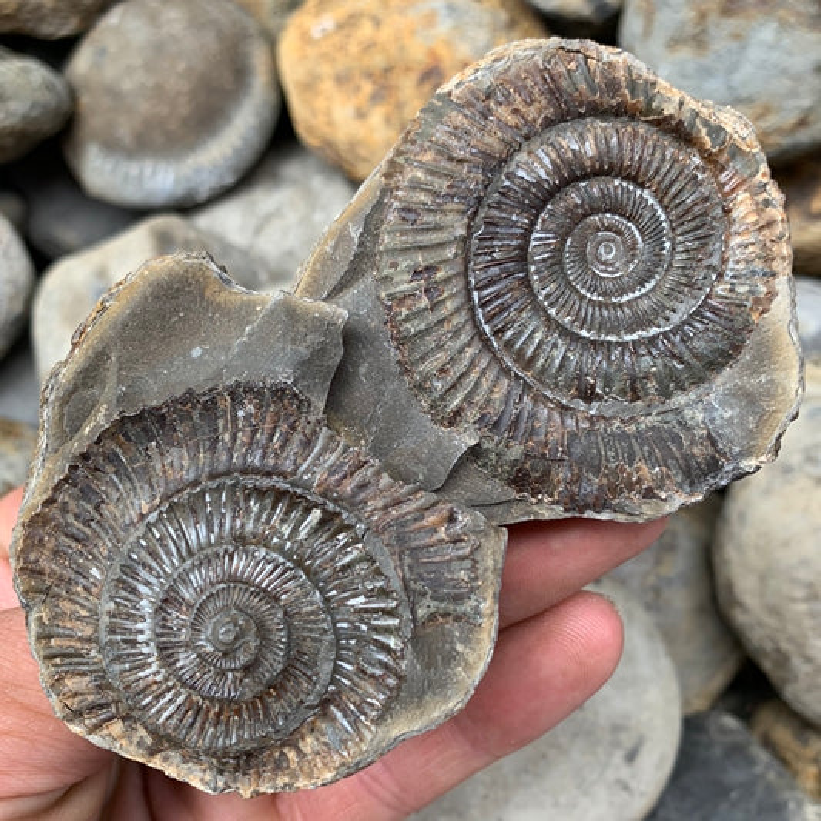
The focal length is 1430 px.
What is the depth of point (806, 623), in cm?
31.7
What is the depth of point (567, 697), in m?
0.276
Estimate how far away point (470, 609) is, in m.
0.237
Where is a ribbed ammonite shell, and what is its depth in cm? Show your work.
Position in the image: (584, 281)
Opposite edges: (478, 63), (690, 498)
Size in pixels = sqrt((690 - 478)**2 + (498 - 63)**2) = 484 px
True size ~ 8.4 cm
Distance = focal length * true size / size in pixels = 1430 * 8.4 / 484 = 24.8 cm
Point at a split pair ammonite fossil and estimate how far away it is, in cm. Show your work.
Position in the image: (401, 422)
Opposite edges: (50, 693), (752, 139)
Size in pixels = sqrt((752 - 50)**2 + (693 - 139)**2) = 894 px
True size ~ 15.4 cm
Distance = focal length * true size / size in pixels = 1430 * 15.4 / 894 = 24.6 cm
